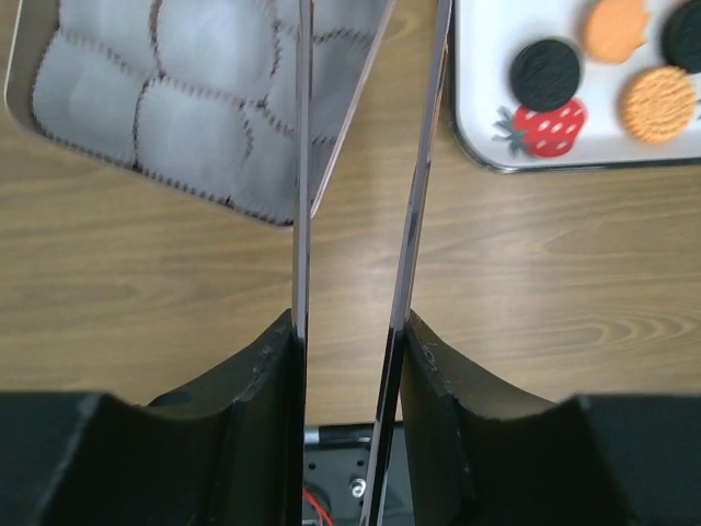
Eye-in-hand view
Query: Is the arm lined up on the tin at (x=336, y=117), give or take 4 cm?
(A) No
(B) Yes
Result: (B)
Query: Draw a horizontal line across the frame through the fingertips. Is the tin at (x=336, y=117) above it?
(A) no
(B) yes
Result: (B)
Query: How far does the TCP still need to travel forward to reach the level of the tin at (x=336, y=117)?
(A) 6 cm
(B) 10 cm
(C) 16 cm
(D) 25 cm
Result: (C)
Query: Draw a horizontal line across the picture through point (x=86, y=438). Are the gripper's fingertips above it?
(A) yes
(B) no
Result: (A)
